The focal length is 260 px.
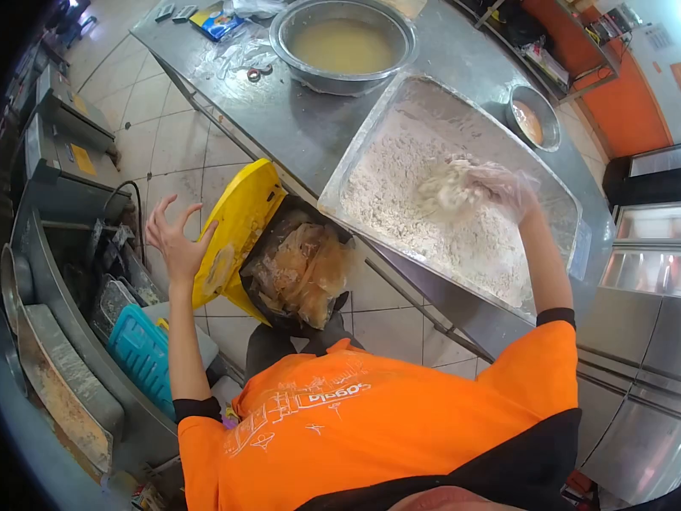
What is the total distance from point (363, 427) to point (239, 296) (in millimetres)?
836

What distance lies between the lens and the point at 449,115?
44.4 centimetres

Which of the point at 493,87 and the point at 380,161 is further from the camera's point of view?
the point at 493,87

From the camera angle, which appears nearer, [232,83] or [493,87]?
[232,83]

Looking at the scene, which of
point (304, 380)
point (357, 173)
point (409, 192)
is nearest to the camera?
point (304, 380)

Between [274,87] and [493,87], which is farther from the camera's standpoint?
[493,87]

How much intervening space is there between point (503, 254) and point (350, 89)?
0.512 m

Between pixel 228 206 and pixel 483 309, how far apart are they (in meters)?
0.613

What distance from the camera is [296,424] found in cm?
23.2

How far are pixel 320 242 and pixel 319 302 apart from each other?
0.188 m

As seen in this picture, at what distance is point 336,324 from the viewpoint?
30.57 inches

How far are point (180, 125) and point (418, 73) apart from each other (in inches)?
53.93

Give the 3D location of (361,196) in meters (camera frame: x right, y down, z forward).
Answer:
(0.036, -0.105, 0.456)

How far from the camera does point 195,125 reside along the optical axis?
3.794ft

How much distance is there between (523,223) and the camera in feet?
1.107

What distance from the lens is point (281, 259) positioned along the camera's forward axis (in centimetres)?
82.2

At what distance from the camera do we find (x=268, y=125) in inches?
19.30

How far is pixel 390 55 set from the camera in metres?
0.487

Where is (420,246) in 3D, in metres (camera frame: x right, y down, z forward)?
(0.145, -0.017, 0.463)

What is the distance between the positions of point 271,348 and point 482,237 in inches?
27.66

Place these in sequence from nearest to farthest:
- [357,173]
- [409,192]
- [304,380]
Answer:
[304,380], [357,173], [409,192]

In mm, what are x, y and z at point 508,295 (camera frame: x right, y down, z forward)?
(393, 95, 522)

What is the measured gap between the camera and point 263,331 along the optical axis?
0.834m
